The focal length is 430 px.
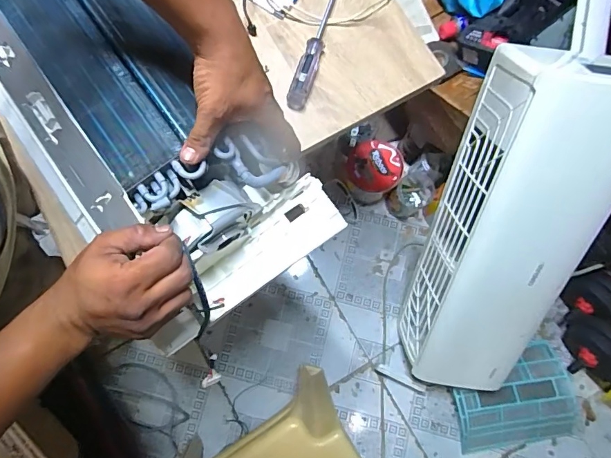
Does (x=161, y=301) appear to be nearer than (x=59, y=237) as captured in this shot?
Yes

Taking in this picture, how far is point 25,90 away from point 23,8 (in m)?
0.102

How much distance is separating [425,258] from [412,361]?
27.9 cm

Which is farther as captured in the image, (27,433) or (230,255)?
(27,433)

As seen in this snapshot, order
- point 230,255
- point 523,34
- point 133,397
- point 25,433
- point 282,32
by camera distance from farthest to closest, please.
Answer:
point 133,397 → point 25,433 → point 523,34 → point 282,32 → point 230,255

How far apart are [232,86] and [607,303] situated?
4.138 feet

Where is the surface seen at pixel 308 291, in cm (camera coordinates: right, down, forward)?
(0.5, 18.5, 130.5)

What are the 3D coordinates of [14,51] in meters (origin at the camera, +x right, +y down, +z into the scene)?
(-0.314, -0.192, 0.438)

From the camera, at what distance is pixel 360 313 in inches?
51.70

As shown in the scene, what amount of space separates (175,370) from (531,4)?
128.4 cm

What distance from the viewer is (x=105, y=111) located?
0.434m

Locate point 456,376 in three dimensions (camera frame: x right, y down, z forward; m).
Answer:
(0.379, 0.371, 1.139)

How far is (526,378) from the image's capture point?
125.6cm

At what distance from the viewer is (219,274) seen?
57.3cm

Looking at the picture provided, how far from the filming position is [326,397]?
3.340ft

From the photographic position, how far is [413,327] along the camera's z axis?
47.15 inches

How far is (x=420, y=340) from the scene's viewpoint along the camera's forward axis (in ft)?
3.825

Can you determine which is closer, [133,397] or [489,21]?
[489,21]

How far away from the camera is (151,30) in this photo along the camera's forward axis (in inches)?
18.67

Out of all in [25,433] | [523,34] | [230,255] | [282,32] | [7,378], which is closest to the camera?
[7,378]

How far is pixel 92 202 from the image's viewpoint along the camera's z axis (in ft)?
1.383

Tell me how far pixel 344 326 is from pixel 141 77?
1.006 meters

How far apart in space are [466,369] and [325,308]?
1.320 ft
